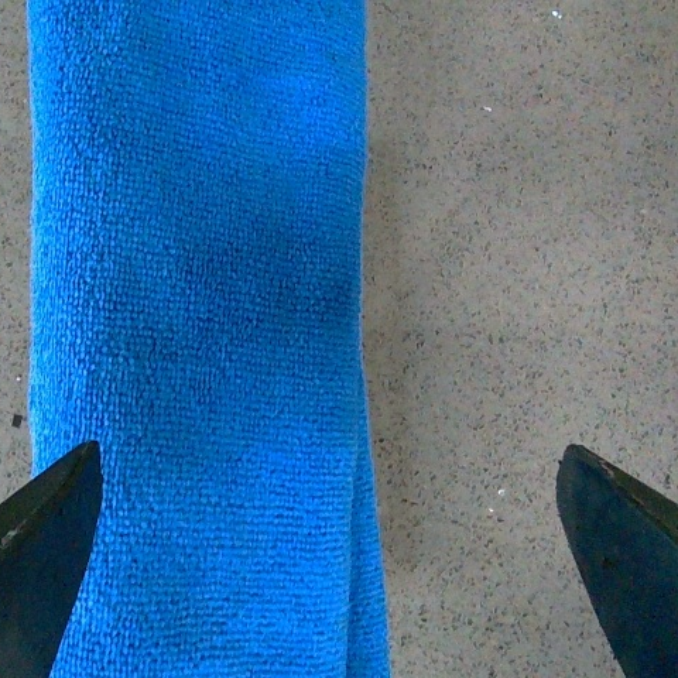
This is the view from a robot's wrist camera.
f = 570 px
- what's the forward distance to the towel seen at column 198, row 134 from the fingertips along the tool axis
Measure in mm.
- approximately 93 millimetres
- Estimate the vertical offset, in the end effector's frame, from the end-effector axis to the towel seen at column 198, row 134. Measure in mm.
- up: 41 millimetres
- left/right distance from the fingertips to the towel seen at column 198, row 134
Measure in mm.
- left: 30 millimetres
